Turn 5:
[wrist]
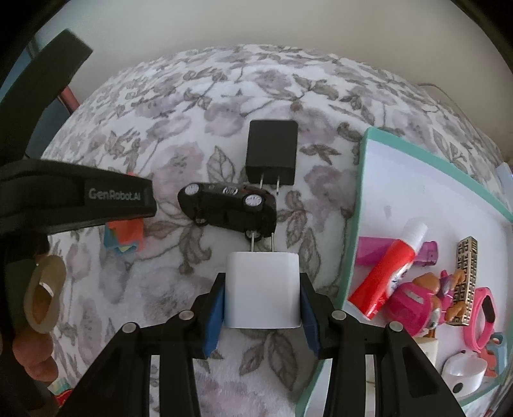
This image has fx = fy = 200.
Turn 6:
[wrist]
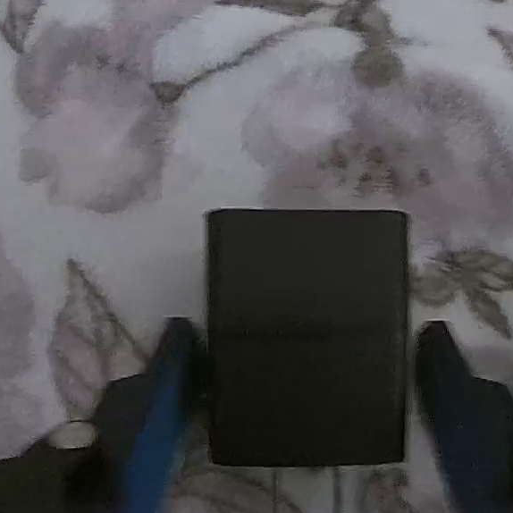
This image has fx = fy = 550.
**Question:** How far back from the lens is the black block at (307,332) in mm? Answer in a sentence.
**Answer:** The estimated depth of the black block at (307,332) from the camera is 102 millimetres.

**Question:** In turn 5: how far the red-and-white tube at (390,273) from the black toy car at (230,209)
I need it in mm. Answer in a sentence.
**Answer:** The real-world distance between the red-and-white tube at (390,273) and the black toy car at (230,209) is approximately 109 millimetres.

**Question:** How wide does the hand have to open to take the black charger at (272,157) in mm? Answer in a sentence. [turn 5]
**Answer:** The span of the black charger at (272,157) from edge to edge is 38 millimetres.

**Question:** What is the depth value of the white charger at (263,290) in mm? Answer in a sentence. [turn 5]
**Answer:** The photo places the white charger at (263,290) at a depth of 101 millimetres.

